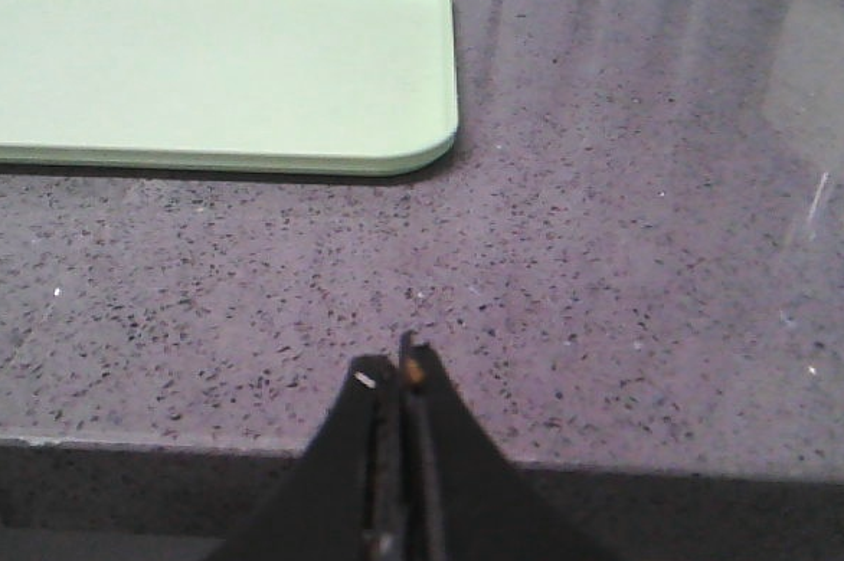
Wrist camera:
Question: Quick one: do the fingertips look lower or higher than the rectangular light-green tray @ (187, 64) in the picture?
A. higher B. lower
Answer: B

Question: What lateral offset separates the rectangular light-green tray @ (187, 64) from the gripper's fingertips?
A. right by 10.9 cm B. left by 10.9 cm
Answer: B

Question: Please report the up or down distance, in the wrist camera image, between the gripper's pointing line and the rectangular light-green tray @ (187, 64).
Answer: up by 1.2 cm

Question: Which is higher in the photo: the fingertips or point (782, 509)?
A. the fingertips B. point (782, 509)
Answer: A

